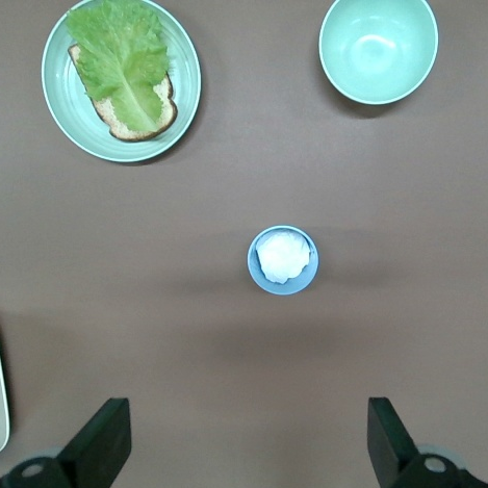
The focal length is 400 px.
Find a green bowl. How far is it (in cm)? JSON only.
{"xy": [378, 44], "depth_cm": 49.6}
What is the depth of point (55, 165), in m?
0.54
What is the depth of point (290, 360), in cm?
58.1
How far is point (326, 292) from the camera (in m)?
0.56
